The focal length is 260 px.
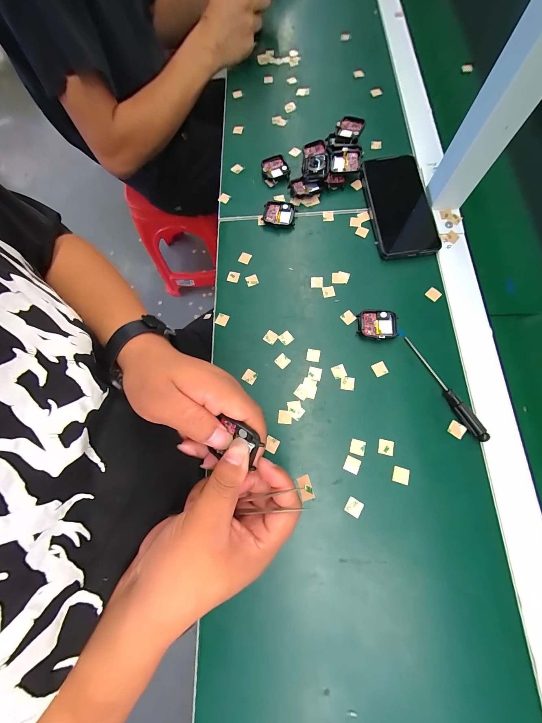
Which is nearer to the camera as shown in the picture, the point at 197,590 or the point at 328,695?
the point at 197,590

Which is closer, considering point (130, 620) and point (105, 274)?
point (130, 620)

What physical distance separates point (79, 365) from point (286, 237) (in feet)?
1.001

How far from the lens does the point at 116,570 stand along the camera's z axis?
0.201 meters

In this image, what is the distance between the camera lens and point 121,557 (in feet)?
0.675

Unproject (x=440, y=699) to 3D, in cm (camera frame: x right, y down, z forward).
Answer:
(15.0, 29.7, 23.1)

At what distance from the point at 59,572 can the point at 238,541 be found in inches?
4.58

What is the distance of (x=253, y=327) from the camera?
13.28 inches

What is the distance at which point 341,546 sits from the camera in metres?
0.264

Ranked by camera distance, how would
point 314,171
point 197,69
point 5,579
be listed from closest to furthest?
point 5,579
point 314,171
point 197,69

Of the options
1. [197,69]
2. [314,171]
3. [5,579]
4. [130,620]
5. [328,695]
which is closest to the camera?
[5,579]

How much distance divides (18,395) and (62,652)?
6.51 inches

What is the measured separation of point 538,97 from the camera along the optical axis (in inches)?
9.63

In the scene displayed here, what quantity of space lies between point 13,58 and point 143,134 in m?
0.196

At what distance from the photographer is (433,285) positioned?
1.111 feet

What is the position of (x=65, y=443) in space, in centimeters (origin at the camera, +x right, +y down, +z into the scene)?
(-14.3, 5.7, 18.2)

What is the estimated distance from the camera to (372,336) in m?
0.316

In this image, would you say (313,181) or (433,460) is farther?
(313,181)

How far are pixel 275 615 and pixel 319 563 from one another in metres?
0.061

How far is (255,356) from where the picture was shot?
327mm

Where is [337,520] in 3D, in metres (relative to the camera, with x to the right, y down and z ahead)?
(0.069, 0.164, 0.270)

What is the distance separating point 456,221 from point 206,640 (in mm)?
562

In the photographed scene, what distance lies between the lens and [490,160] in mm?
302
